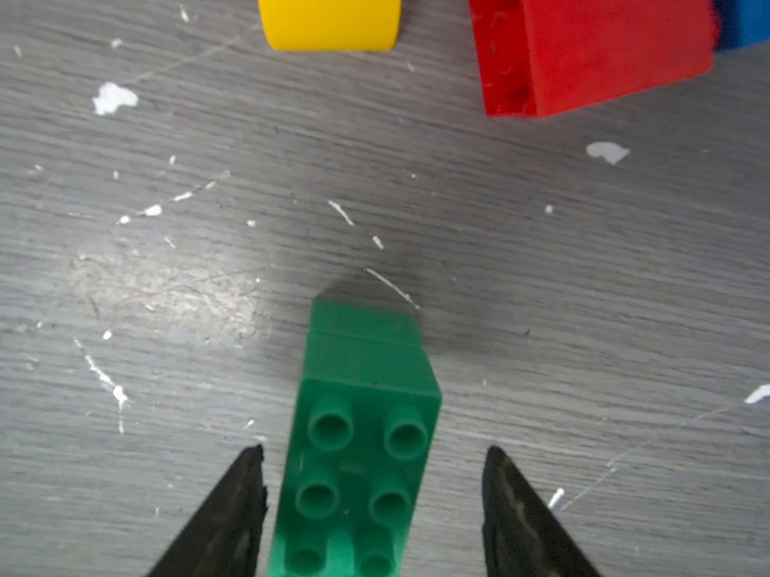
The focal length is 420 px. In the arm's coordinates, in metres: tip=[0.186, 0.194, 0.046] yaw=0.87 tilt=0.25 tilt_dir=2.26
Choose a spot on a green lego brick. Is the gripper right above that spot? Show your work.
Green lego brick: pixel (370, 397)
Spot straight below the gripper: (382, 467)
Error right in the image ≈ -0.003 m
Error up in the image ≈ 0.017 m
Image right, in the arm's axes = (cos(yaw), sin(yaw)) = (cos(0.87), sin(0.87)) = (0.645, 0.764)
Image up, in the arm's axes = (-sin(yaw), cos(yaw)) = (-0.764, 0.645)
Move = error right × image right + error up × image up = -0.003 × (0.645, 0.764) + 0.017 × (-0.764, 0.645) = (-0.015, 0.009) m
Target = tip + move = (0.186, 0.194) + (-0.015, 0.009) = (0.171, 0.203) m
Length of the move = √((-0.015)² + 0.009²) = 0.017 m
Lined up (within 0.02 m)? 0.017 < 0.02, so yes
